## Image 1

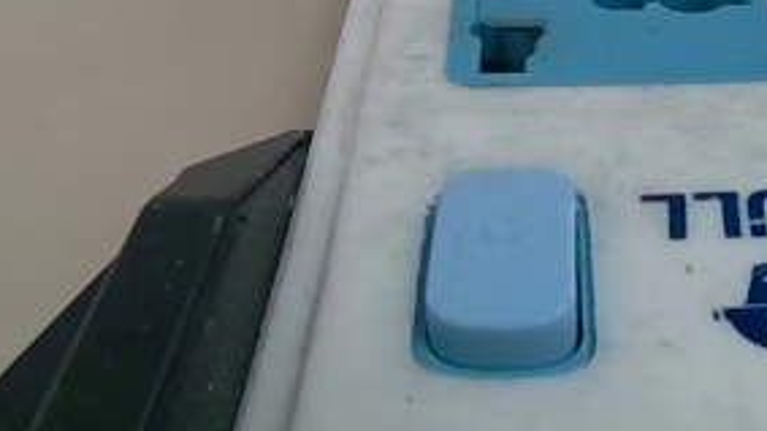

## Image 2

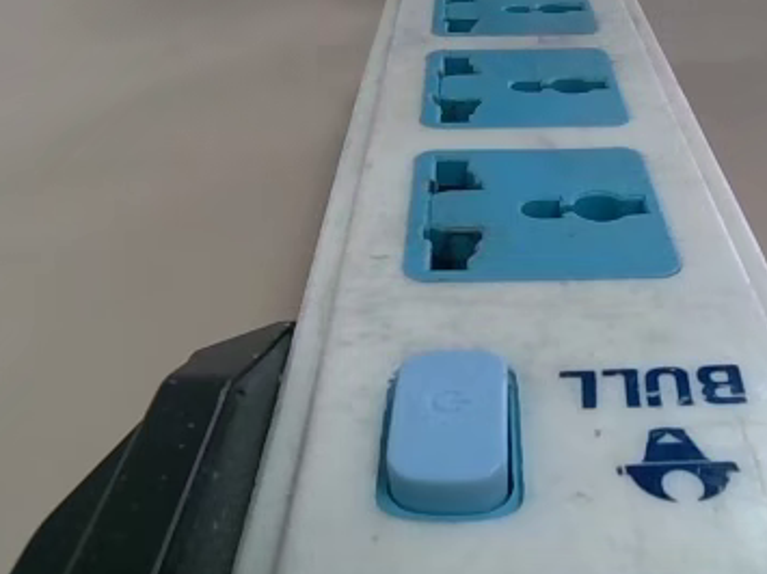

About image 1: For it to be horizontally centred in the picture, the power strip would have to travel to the left.
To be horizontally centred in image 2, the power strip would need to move left.
